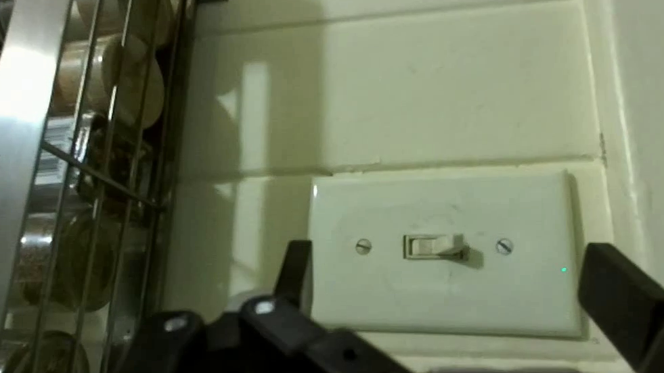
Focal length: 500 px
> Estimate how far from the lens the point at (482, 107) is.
Somewhere near 23.5 cm.
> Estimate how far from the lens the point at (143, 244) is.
Somewhere near 23.8 cm.
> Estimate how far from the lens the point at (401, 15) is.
Somewhere near 26.0 cm.
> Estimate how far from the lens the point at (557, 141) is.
Somewhere near 22.2 cm.
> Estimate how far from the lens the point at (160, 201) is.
Somewhere near 24.8 cm.
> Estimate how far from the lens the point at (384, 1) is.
Somewhere near 26.5 cm.
